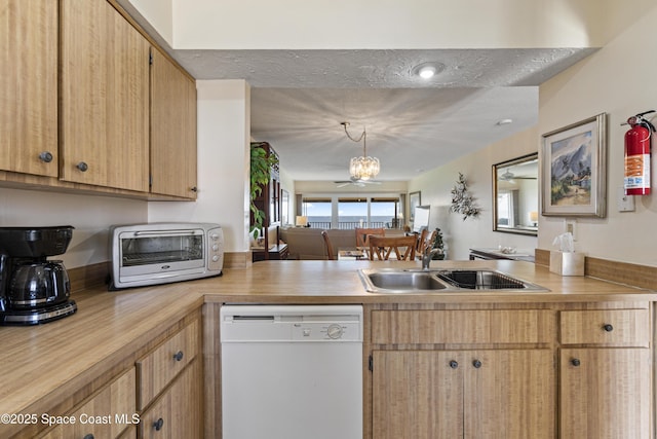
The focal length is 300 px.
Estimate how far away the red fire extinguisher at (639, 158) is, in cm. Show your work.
Edges: (639, 113), (633, 195)
Physical size ≈ 36.9 cm
Apparent size = √((639 - 633)² + (195 - 113)²) = 82 px
Depth = focal length · physical size / apparent size = 300 · 36.9 / 82 = 135.0 cm
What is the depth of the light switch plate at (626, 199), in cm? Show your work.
Edges: (622, 186), (622, 212)
Physical size ≈ 12.3 cm
Apparent size = 212 - 186 = 26 px
Depth = focal length · physical size / apparent size = 300 · 12.3 / 26 = 141.9 cm
